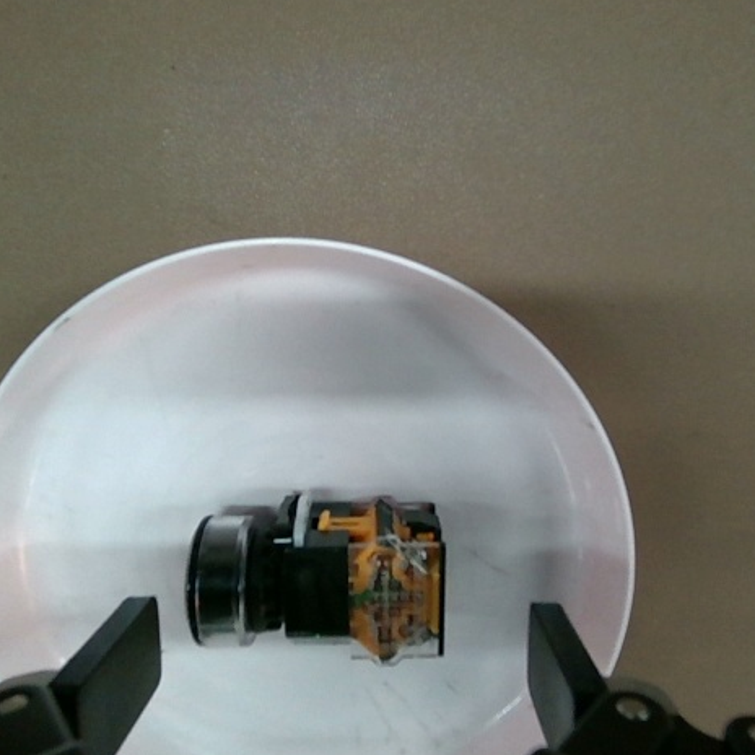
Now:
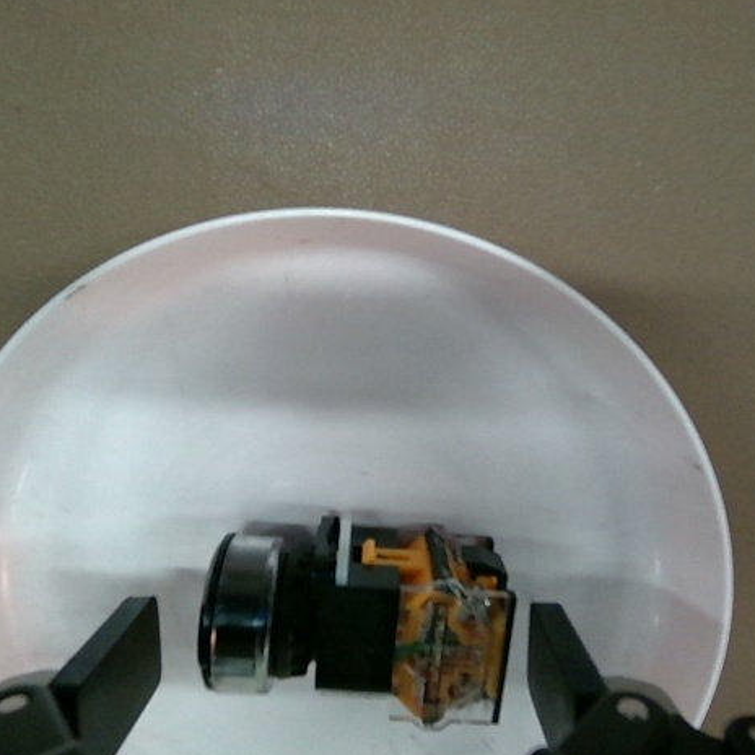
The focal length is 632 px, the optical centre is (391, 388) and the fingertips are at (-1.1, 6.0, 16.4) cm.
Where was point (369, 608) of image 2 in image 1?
[324, 565]
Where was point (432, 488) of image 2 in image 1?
[379, 465]
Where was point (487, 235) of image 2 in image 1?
[401, 249]
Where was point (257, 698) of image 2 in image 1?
[240, 650]
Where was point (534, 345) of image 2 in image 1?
[450, 337]
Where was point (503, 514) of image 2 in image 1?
[441, 483]
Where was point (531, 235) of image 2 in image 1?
[439, 243]
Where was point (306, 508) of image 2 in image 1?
[273, 490]
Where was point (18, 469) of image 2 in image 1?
[28, 478]
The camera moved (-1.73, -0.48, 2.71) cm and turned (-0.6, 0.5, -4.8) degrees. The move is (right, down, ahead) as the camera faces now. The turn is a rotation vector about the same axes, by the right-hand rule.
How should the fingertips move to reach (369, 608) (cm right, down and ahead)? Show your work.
In image 1: (324, 565)
Lens distortion: small
Corrected for the turn = (324, 565) rotated by (0.6, -0.5, 4.8) degrees = (304, 552)
Shift in x = 304 - 369 = -65 px
Pixels from centre = 304 - 391 = -87 px
Depth = (focal length * move right - pixels from centre * move ahead) / shift = (632 * (-1.73) - (-87) * 2.71) / (-65) = (-1093.36 - (-235.77)) / (-65) = -857.59 / (-65) = 13.2 cm
Right of the camera = (x - centre x) * depth / focal length = (369 - 391) * 13.2 / 632 = -0.5 cm
Down from the camera = (y - centre y) * depth / focal length = (608 - 388) * 13.2 / 632 = 4.6 cm
Offset = (right, down, depth) - fingertips = (-0.5, 4.6, 13.2) - (-1.1, 6.0, 16.4) = (0.6, -1.4, -3.2) cm
Between the fingers? maybe
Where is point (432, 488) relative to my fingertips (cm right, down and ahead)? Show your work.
In image 1: (379, 465)
Lens distortion: small
Corrected for the turn = (379, 465) rotated by (0.6, -0.5, 4.8) degrees = (367, 457)
Shift in x = 367 - 432 = -65 px
Pixels from centre = 367 - 391 = -24 px
Depth = (focal length * move right - pixels from centre * move ahead) / shift = (632 * (-1.73) - (-24) * 2.71) / (-65) = (-1093.36 - (-65.04)) / (-65) = -1028.32 / (-65) = 15.8 cm
Right of the camera = (x - centre x) * depth / focal length = (432 - 391) * 15.8 / 632 = 1.0 cm
Down from the camera = (y - centre y) * depth / focal length = (488 - 388) * 15.8 / 632 = 2.5 cm
Offset = (right, down, depth) - fingertips = (1.0, 2.5, 15.8) - (-1.1, 6.0, 16.4) = (2.1, -3.5, -0.6) cm
Between the fingers? no
